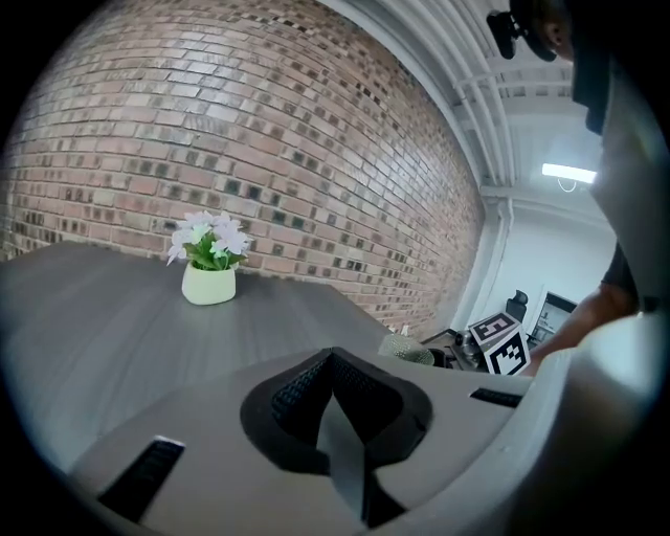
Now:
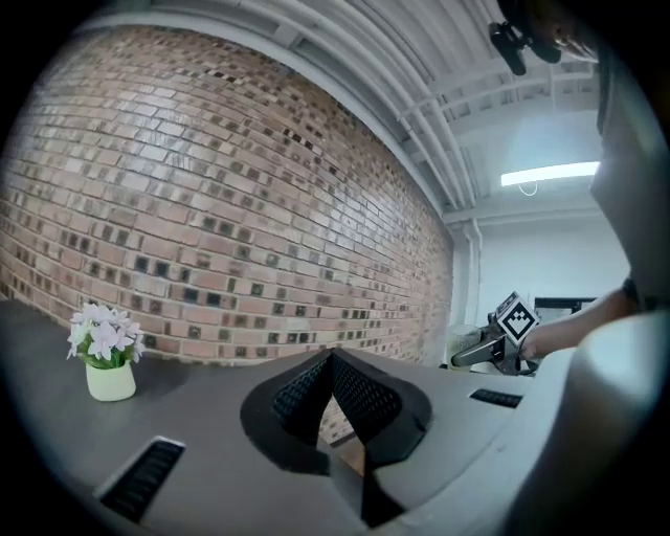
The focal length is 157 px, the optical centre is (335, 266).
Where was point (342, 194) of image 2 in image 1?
[401, 149]
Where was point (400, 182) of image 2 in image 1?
[448, 146]
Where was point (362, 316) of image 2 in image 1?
[401, 260]
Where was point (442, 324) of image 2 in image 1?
[458, 290]
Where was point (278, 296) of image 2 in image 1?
[346, 228]
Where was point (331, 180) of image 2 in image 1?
[393, 135]
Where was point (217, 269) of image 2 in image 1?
[303, 198]
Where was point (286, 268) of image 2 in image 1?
[354, 205]
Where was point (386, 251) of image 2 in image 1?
[429, 208]
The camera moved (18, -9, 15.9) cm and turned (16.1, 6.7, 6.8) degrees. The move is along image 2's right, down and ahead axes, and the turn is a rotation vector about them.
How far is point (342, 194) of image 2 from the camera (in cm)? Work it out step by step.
In image 1: (401, 149)
Lens distortion: too large to triangulate
Depth by eye: about 82.8 cm
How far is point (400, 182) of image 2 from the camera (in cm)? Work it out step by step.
In image 1: (448, 146)
Lens distortion: too large to triangulate
Depth by eye: about 127.6 cm
